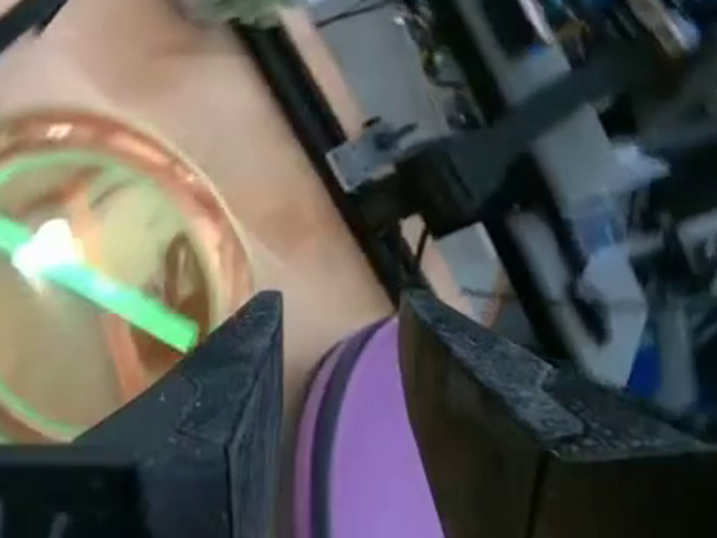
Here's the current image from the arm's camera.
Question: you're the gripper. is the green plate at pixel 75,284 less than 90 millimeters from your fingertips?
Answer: nope

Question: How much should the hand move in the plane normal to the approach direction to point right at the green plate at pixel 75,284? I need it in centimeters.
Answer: In the gripper's frame, pointing the fingers straight at the green plate at pixel 75,284 calls for a shift of 9.7 centimeters left and 5.3 centimeters down.

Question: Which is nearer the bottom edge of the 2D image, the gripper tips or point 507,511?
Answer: Point 507,511 is nearer the bottom of the 2D image than the gripper tips.

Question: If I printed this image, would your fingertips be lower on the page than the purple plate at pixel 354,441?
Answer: Nope.

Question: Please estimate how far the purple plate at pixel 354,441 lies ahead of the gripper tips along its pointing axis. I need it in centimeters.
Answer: About 12.5 centimeters, forward only.

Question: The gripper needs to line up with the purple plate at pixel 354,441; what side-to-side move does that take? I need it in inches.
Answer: For the purple plate at pixel 354,441: 0.7 inches right.

